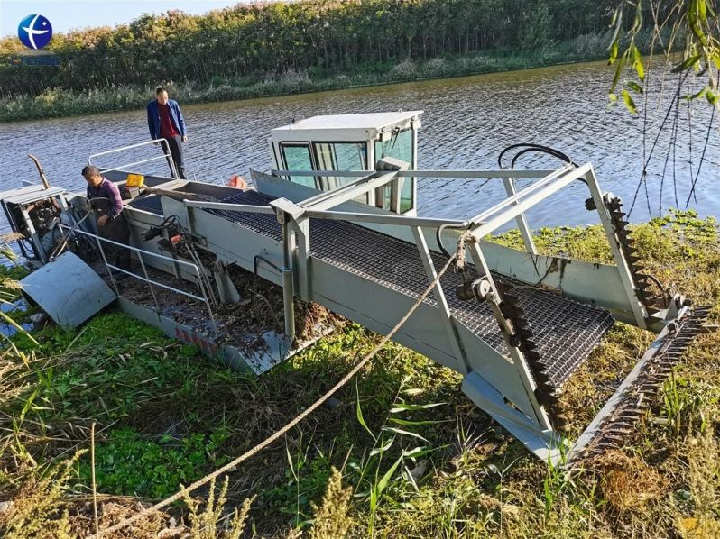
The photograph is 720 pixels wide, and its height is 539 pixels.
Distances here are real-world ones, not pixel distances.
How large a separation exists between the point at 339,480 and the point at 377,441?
1.84m

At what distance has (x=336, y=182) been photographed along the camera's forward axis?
718cm

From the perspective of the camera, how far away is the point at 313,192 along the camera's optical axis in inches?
244

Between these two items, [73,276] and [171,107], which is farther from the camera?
[171,107]

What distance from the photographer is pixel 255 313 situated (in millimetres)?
5567

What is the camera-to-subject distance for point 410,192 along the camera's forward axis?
23.1 feet

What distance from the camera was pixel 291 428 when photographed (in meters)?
4.64

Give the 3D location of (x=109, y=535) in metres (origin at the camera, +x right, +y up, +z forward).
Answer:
(-1.75, -1.86, 3.66)

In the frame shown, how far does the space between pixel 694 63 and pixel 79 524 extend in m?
4.48

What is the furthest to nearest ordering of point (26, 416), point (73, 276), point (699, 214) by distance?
point (699, 214) > point (73, 276) > point (26, 416)

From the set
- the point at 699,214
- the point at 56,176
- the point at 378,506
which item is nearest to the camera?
the point at 378,506

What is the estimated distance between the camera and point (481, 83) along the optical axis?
27289 mm

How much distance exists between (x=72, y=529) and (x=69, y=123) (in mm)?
30679

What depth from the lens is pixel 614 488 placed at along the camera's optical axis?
363 centimetres

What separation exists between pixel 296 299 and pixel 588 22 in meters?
37.4

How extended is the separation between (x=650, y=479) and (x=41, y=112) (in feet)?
128

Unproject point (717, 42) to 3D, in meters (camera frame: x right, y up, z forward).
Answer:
(1.41, 0.89, 2.07)

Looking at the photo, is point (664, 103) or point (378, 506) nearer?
point (378, 506)

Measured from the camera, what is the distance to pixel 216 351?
5.49m

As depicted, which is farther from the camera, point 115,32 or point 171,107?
point 115,32

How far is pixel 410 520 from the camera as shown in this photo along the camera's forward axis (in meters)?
3.53

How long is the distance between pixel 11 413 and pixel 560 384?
15.8ft

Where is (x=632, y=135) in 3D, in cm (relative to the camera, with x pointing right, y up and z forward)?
(768, 378, 1481)
